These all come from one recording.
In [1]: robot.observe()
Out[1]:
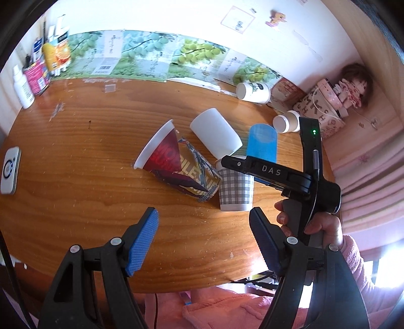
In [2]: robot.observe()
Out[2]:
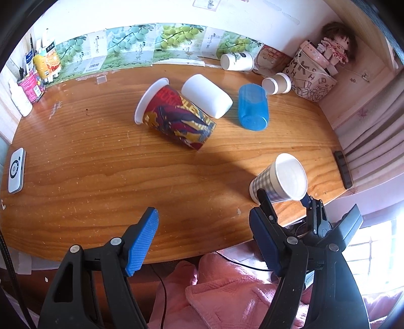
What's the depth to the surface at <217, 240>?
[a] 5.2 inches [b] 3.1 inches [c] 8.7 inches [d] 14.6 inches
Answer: c
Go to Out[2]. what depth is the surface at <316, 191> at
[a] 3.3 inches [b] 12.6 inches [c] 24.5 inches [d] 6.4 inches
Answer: b
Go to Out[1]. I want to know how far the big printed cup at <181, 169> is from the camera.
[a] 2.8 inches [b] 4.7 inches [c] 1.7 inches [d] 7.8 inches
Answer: d
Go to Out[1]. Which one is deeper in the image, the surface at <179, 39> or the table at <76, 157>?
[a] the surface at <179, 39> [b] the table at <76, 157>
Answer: a
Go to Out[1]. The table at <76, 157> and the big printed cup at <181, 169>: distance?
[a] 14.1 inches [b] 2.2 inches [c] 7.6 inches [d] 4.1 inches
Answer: c
